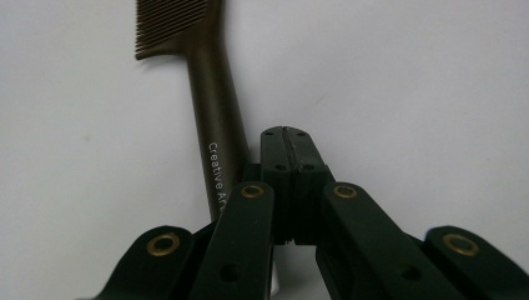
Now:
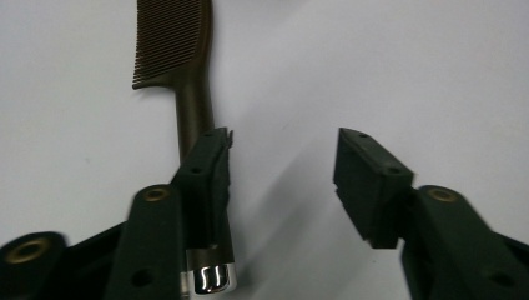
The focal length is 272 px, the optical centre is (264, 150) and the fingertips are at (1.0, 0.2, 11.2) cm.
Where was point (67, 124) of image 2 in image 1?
[64, 98]
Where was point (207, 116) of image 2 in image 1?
[227, 84]
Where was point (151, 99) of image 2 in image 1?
[158, 69]
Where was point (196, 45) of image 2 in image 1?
[207, 2]
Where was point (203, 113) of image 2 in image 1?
[222, 81]
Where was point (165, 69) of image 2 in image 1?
[171, 34]
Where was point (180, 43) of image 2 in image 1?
[187, 1]
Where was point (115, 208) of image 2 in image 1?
[120, 194]
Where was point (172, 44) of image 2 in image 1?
[178, 3]
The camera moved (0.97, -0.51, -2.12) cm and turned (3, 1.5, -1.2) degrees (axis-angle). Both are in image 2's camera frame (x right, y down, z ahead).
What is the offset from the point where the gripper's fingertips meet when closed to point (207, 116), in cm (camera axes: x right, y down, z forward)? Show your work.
Match in image 1: (227, 84)
Lens distortion: small
With the camera's turn undone = (227, 84) rotated by (-3, -1.5, 1.2) degrees = (221, 98)
Shift in y = 98 − 116 = -18 px
Pixels from centre = 98 − 150 = -52 px
Depth = (focal length × move down − pixels from centre × move ahead) ÷ shift = (272 × (-0.51) − (-52) × (-2.12)) ÷ (-18) = (-138.72 − 110.24) ÷ (-18) = -248.96 ÷ (-18) = 13.8 cm
Right of the camera = (x − centre x) × depth ÷ focal length = (207 − 264) × 13.8 ÷ 272 = -2.9 cm
Down from the camera = (y − centre y) × depth ÷ focal length = (116 − 150) × 13.8 ÷ 272 = -1.7 cm
Offset = (right, down, depth) − fingertips = (-2.9, -1.7, 13.8) − (1.0, 0.2, 11.2) = (-3.9, -1.9, 2.6) cm
Would the fingertips close on that exact spot? no
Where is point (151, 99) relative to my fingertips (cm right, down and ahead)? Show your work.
Match in image 1: (158, 69)
Lens distortion: small
With the camera's turn undone = (158, 69) rotated by (-3, -1.5, 1.2) degrees = (153, 81)
Shift in y = 81 − 99 = -18 px
Pixels from centre = 81 − 150 = -69 px
Depth = (focal length × move down − pixels from centre × move ahead) ÷ shift = (272 × (-0.51) − (-69) × (-2.12)) ÷ (-18) = (-138.72 − 146.28) ÷ (-18) = -285 ÷ (-18) = 15.8 cm
Right of the camera = (x − centre x) × depth ÷ focal length = (151 − 264) × 15.8 ÷ 272 = -6.6 cm
Down from the camera = (y − centre y) × depth ÷ focal length = (99 − 150) × 15.8 ÷ 272 = -3.0 cm
Offset = (right, down, depth) − fingertips = (-6.6, -3.0, 15.8) − (1.0, 0.2, 11.2) = (-7.6, -3.2, 4.6) cm
Would the fingertips close on that exact spot? no
